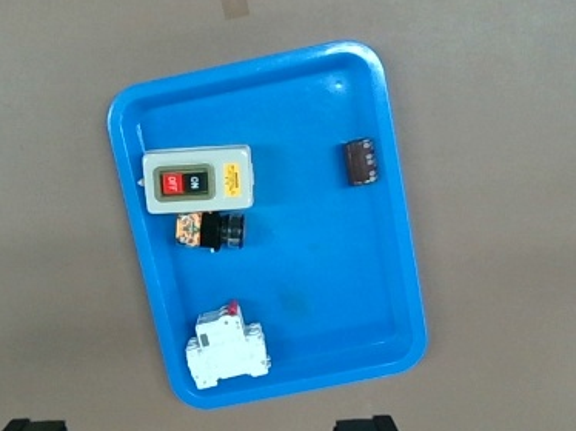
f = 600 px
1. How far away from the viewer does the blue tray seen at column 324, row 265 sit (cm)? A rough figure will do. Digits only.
61
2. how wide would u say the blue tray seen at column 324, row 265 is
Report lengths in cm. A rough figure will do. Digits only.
26
